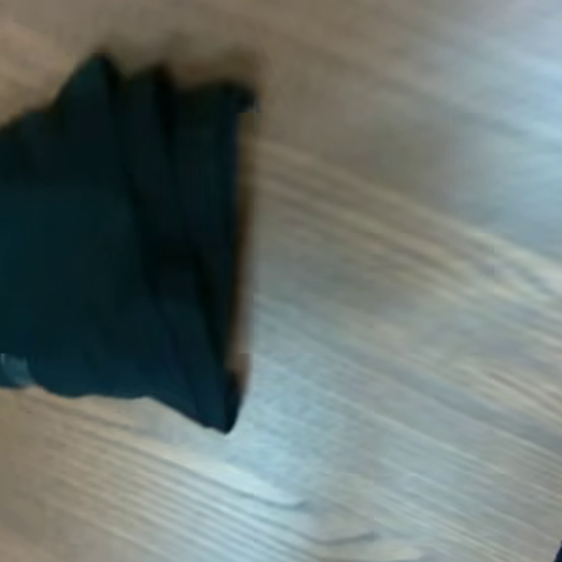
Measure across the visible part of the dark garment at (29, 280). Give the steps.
Real size ~ 12.4 cm
Edges: (15, 383), (54, 102)
Apparent size = sqrt((54 - 15)**2 + (383 - 102)**2) = 284 px
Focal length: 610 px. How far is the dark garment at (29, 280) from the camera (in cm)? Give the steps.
Depth = focal length * real size / apparent size = 610 * 12.4 / 284 = 26.6 cm
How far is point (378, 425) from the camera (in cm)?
29.5
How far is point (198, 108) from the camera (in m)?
0.247
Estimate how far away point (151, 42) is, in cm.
25.4
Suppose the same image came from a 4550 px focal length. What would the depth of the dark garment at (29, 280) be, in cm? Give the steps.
Depth = focal length * real size / apparent size = 4550 * 12.4 / 284 = 198.7 cm
